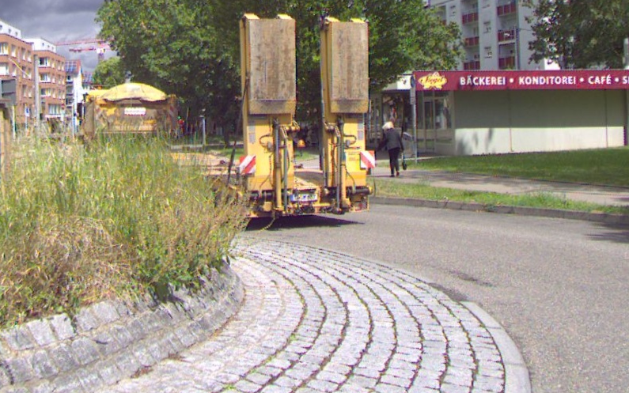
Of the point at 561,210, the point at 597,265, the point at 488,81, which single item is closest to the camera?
the point at 597,265

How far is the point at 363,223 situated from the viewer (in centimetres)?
1303

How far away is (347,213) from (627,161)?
11.0 m

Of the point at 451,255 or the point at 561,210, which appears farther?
the point at 561,210

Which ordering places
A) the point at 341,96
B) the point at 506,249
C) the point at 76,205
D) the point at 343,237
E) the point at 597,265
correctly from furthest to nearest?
1. the point at 341,96
2. the point at 343,237
3. the point at 506,249
4. the point at 597,265
5. the point at 76,205

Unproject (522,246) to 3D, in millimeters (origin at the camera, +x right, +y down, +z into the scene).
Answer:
(2523, 562, 10625)

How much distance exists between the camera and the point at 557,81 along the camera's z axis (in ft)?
112

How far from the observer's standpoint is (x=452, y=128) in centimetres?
3379

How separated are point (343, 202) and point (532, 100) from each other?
23511mm

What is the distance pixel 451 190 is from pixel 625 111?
2174cm

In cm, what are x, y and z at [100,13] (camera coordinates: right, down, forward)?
(-2029, -1660, 7098)

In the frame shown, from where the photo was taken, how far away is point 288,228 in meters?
12.4

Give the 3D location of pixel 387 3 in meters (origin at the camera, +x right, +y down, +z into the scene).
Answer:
(1.72, -4.48, 19.14)

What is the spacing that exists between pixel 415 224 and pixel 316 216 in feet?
5.92

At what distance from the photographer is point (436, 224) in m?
12.9

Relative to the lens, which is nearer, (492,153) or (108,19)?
(492,153)

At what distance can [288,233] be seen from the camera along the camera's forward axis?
37.1 ft

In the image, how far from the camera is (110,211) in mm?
5327

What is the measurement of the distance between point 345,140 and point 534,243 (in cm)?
357

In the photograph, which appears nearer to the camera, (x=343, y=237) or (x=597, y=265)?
(x=597, y=265)

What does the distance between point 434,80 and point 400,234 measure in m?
21.7

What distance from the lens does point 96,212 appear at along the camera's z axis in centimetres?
512

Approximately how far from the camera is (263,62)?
40.4 feet
